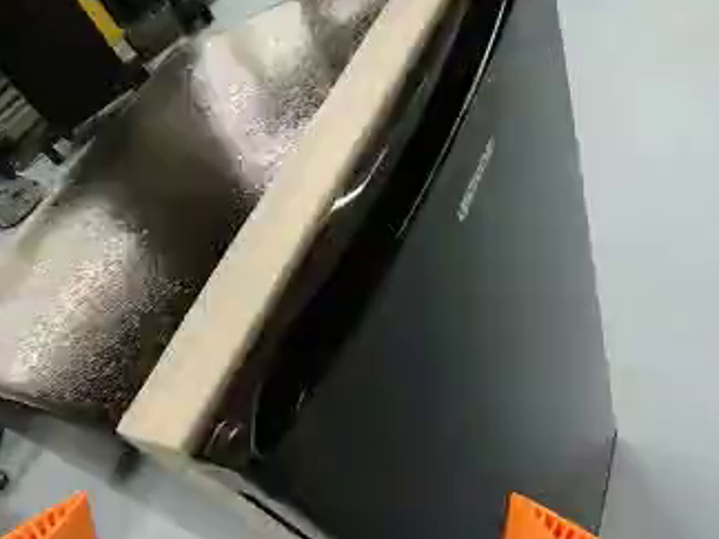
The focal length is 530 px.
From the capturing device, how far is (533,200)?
457mm

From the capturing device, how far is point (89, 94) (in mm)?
3830

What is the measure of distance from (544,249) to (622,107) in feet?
4.349

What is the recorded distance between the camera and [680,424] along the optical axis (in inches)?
35.32

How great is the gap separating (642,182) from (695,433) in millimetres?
686

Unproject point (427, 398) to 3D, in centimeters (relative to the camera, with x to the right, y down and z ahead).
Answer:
(4.0, 7.5, 30.6)

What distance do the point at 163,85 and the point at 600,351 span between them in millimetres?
634

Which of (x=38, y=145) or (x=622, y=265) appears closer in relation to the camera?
(x=622, y=265)

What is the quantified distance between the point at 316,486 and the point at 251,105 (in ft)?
1.031

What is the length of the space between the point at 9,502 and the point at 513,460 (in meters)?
1.619

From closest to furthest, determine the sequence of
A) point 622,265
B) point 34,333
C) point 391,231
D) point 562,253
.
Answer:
point 391,231
point 34,333
point 562,253
point 622,265

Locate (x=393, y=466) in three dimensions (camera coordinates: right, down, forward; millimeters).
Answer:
(19, 106, 275)

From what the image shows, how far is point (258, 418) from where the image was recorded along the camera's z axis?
209 millimetres

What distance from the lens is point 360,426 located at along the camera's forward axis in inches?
9.77

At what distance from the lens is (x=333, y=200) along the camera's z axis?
28.8 centimetres

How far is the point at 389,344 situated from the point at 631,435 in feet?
2.685

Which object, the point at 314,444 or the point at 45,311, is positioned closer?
the point at 314,444

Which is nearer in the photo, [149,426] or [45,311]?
[149,426]

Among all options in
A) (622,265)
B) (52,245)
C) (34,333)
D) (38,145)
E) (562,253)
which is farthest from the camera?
(38,145)

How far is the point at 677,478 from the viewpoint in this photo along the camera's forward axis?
82.8cm

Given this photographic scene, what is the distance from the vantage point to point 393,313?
27.2cm

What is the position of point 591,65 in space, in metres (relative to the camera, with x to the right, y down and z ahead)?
(0.694, -0.594, 1.857)

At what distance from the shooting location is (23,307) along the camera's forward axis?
0.376 m
